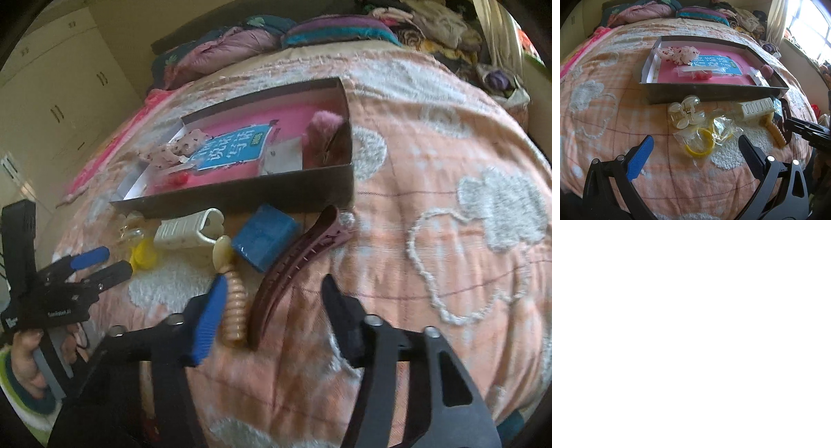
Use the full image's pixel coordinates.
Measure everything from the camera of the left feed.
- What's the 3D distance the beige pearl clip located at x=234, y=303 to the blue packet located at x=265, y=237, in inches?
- 1.9 in.
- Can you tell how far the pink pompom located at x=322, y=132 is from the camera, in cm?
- 16.6 cm.
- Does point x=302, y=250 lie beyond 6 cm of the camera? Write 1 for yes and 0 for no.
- 1
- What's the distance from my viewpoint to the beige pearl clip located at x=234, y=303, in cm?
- 13.3 cm.
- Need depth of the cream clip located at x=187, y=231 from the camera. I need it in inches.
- 5.9 in.
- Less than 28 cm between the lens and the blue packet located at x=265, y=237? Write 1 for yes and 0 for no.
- 1
